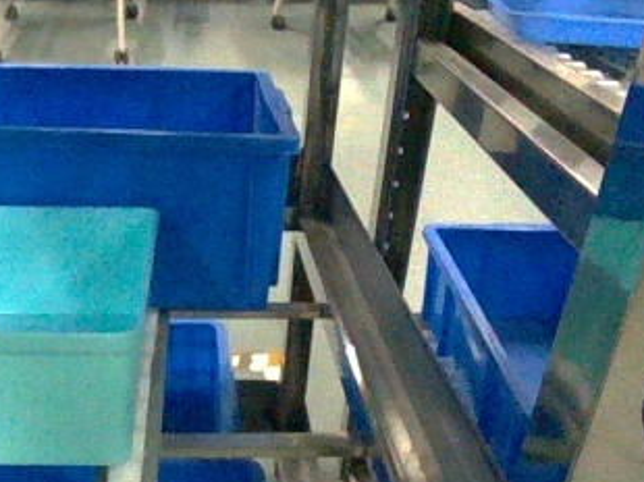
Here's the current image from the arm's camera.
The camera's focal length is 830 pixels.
Question: Estimate how far from the lens point (277, 129) is. (Unit: inches)
Answer: Around 30.9 inches.

Question: Can you tell me whether point (570, 341) or point (591, 57) is closer to the camera?
Answer: Point (570, 341).

Question: What's the distance from my viewpoint to point (572, 385) (inches)?
Answer: Around 12.4 inches.

